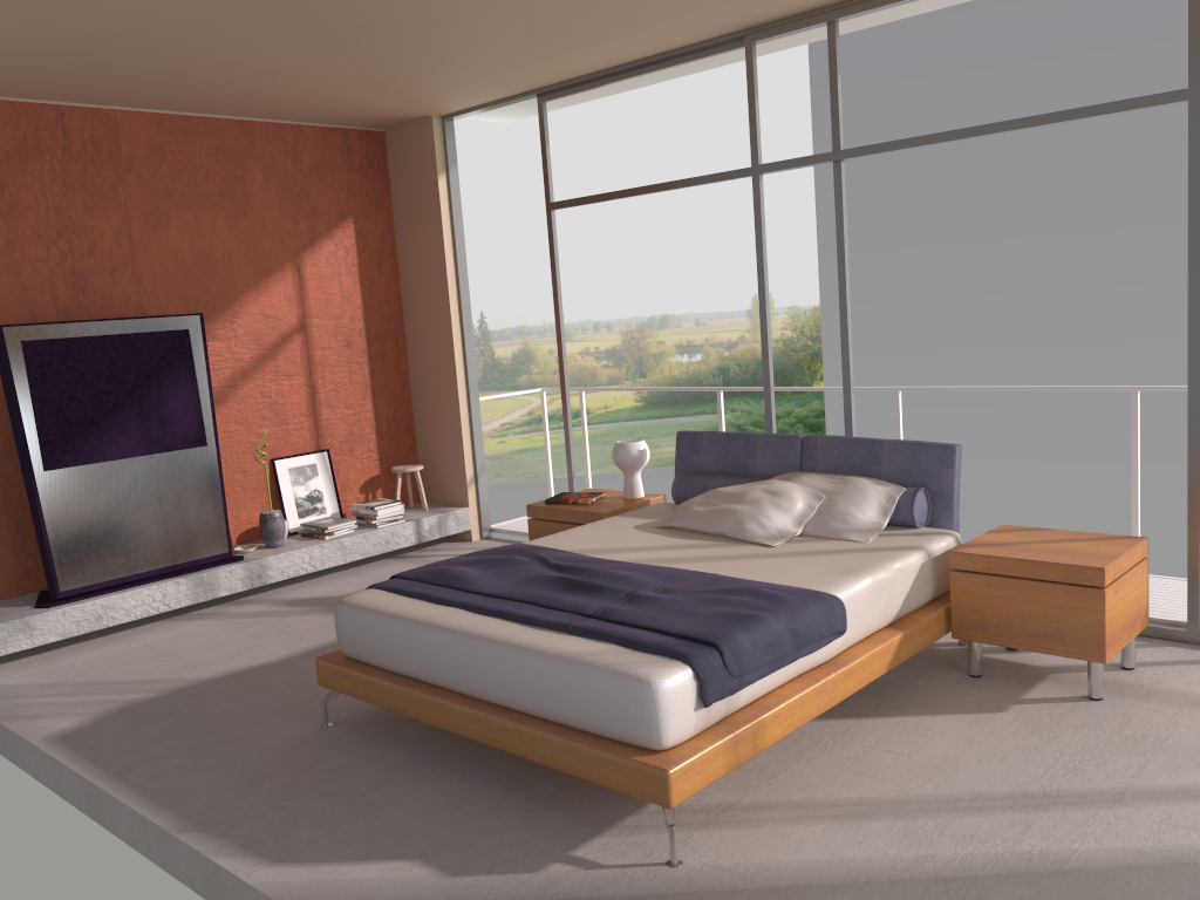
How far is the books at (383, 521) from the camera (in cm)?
753.2
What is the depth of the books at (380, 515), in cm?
754.4
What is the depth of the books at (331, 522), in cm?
727.6
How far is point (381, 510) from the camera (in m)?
7.521
